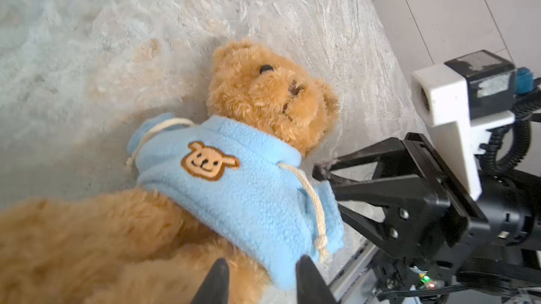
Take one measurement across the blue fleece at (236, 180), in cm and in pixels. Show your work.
Physical size: about 13.5 cm
Edges: (166, 129), (314, 238)
Size in the image = sqrt((314 - 166)^2 + (238 - 129)^2) = 184 px
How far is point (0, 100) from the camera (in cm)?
19.1
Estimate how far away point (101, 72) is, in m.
0.234
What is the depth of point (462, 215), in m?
0.166
